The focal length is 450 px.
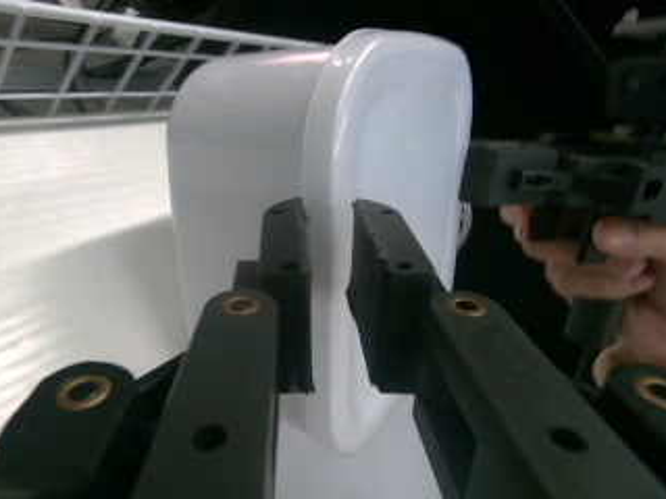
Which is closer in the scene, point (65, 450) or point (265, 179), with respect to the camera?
point (65, 450)

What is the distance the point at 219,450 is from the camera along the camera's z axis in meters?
0.05

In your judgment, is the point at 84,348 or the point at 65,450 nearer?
the point at 65,450

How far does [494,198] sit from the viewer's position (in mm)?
213

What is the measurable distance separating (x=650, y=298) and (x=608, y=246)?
7.6cm

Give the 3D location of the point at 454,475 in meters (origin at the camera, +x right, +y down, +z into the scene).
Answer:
(0.018, 0.034, 0.069)

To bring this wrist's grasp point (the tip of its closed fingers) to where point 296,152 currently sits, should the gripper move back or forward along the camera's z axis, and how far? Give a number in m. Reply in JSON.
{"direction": "forward", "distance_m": 0.037}

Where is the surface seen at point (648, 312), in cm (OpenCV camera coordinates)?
(18.1, 3.7, 27.3)

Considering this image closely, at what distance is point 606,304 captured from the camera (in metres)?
0.26

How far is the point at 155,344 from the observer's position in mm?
355

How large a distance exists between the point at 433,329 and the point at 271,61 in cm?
12.3

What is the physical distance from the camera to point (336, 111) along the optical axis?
0.13 metres

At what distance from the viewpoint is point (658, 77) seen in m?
0.24

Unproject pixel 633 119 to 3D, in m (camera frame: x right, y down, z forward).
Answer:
(0.159, -0.069, 0.252)

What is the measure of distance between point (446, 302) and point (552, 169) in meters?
0.16

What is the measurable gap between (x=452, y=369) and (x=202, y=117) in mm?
139

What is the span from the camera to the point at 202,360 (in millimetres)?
61

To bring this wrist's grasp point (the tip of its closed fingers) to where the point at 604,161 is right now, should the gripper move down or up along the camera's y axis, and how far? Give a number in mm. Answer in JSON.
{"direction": "up", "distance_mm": 35}

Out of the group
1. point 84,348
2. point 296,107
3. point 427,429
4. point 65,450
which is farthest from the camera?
point 84,348

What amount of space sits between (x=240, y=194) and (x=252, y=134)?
2.3 centimetres

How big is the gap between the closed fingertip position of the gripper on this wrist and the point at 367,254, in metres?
0.02

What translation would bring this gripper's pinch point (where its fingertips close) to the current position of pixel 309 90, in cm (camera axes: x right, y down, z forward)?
(-0.4, -4.6, 3.4)

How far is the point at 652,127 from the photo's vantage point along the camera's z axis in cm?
24.6

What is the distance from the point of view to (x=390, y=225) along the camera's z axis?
10.4cm

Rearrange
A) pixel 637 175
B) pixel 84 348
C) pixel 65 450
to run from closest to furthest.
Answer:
pixel 65 450 → pixel 637 175 → pixel 84 348

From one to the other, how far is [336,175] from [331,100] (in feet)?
0.07

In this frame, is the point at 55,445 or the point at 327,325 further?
the point at 327,325
